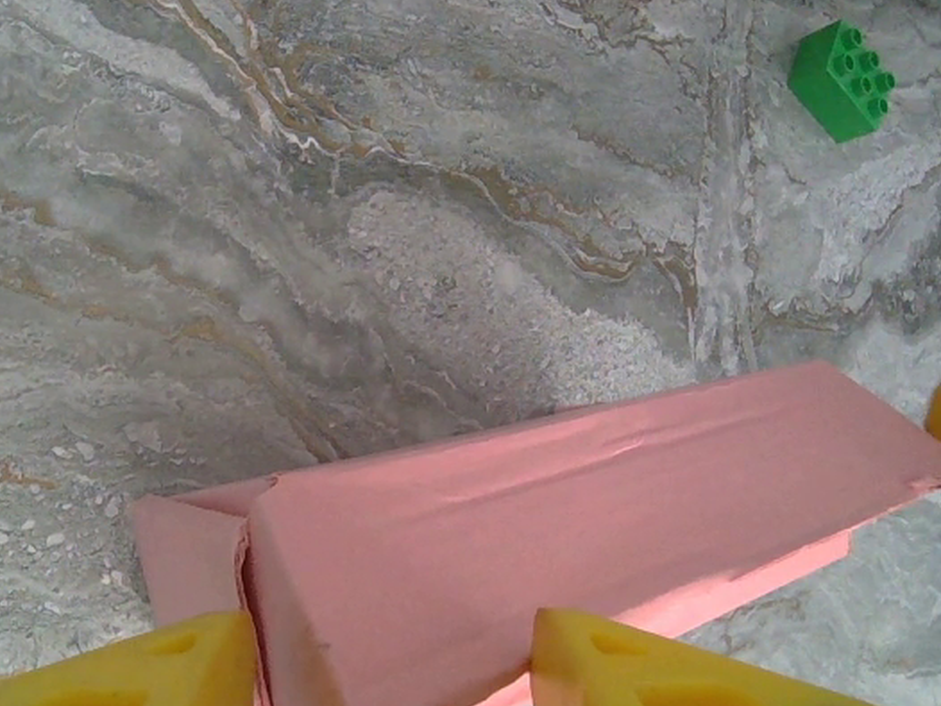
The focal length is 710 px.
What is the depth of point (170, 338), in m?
0.198
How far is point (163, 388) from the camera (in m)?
0.197
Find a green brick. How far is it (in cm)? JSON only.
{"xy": [839, 81], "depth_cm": 33.0}
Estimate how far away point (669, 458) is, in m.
0.136
